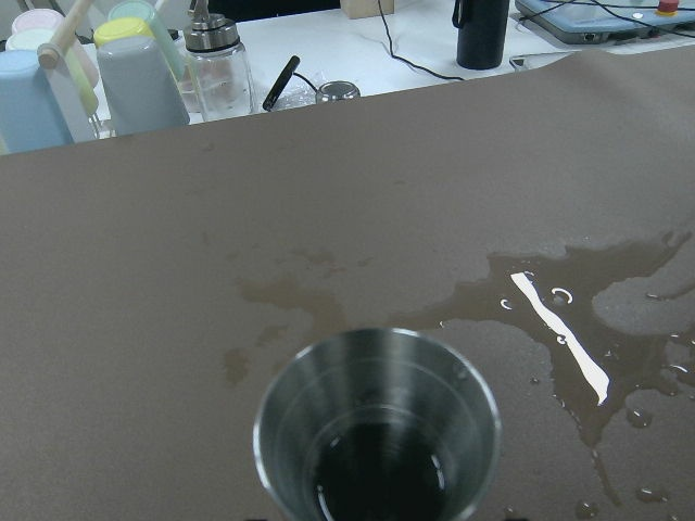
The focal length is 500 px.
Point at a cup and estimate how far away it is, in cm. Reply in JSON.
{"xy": [377, 426], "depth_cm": 12.9}
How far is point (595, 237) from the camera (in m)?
0.311
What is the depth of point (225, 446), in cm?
22.3
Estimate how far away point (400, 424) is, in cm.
12.7
